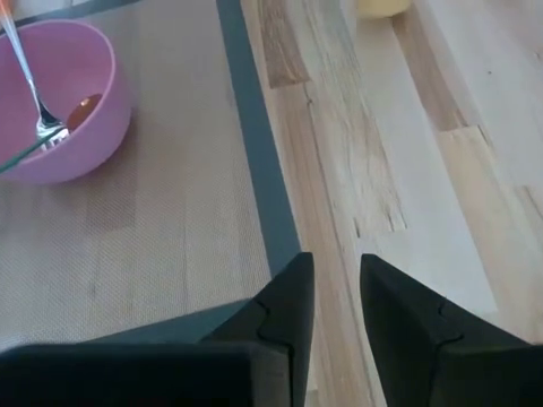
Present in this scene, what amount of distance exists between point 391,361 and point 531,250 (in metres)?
0.226

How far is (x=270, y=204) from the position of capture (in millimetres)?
296

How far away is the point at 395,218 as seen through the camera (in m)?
0.270

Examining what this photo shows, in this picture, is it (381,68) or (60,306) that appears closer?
(60,306)

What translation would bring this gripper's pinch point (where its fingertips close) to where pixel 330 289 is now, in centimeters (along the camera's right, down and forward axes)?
(2.3, 4.3, 15.1)

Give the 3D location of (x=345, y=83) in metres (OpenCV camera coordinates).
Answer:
(0.068, -0.111, 0.331)

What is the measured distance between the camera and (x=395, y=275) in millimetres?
86

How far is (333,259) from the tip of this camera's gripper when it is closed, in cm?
16.3

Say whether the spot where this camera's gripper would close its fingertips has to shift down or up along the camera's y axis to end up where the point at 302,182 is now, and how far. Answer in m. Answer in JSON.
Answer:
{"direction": "up", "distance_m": 0.036}

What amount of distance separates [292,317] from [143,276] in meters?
0.251

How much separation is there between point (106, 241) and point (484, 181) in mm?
305

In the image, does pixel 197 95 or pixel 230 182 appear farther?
pixel 197 95

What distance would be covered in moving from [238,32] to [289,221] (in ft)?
0.723

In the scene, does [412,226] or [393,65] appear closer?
[412,226]

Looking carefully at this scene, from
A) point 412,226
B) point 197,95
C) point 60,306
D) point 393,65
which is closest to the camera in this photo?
point 412,226

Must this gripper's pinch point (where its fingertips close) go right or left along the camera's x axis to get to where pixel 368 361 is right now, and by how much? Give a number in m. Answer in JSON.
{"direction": "right", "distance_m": 0.044}

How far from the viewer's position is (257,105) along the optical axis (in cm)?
34.0

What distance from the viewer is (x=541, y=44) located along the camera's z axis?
1.005 ft

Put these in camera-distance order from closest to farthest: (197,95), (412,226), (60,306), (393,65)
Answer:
(412,226) < (60,306) < (393,65) < (197,95)

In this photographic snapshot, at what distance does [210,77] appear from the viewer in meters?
0.365

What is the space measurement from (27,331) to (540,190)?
0.402 meters

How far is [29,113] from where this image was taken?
35.5cm

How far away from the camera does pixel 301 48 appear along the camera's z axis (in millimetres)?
359

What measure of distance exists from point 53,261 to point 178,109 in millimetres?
170

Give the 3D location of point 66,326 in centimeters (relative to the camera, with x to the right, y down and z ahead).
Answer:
(-15.4, 9.3, 28.8)

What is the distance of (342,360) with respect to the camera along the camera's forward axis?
0.238 m

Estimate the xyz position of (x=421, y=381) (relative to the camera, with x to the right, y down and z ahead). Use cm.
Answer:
(2.6, 3.1, 6.2)
